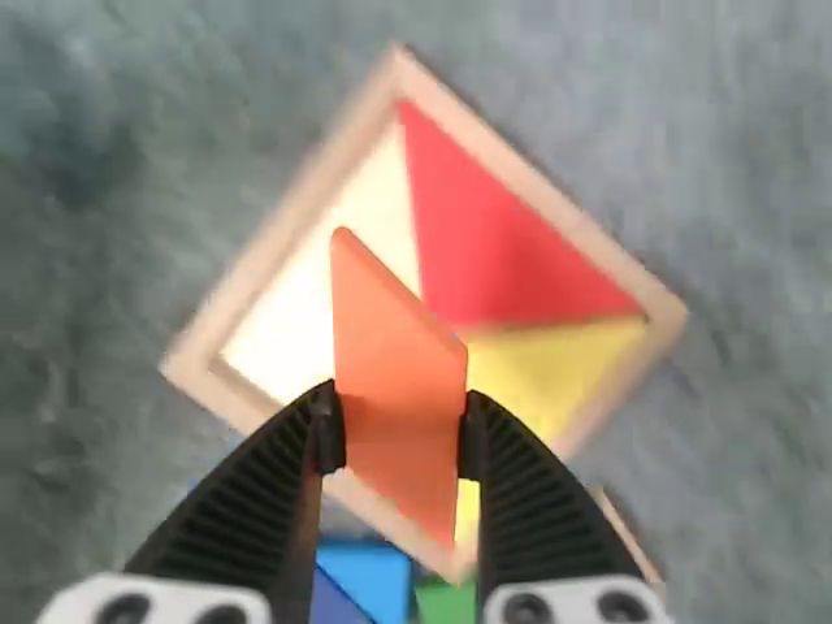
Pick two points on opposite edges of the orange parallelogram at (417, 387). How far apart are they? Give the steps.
Physical size: about 2.8 cm
Edge pixels: (334, 384), (465, 390)
Size in pixels = sqrt((465 - 334)^2 + (390 - 384)^2) = 131 px
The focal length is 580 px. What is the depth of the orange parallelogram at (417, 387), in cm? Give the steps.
Depth = focal length * physical size / size in pixels = 580 * 2.8 / 131 = 12.4 cm
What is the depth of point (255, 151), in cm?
18.2
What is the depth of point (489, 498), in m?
0.095
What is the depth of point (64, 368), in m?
0.192
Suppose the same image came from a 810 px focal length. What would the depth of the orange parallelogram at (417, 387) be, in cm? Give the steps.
Depth = focal length * physical size / size in pixels = 810 * 2.8 / 131 = 17.3 cm
